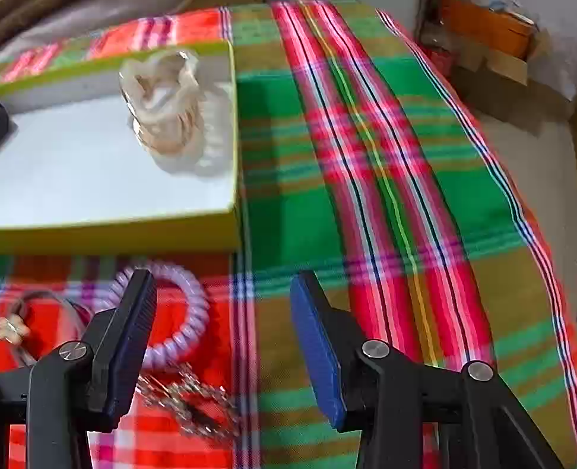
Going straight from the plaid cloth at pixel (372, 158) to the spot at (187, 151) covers 11 cm.
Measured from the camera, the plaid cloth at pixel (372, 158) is 20 cm away.
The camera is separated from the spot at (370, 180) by 20 cm.
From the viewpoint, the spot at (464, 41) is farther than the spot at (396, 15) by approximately 14 cm.
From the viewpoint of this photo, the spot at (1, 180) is 19 cm away.
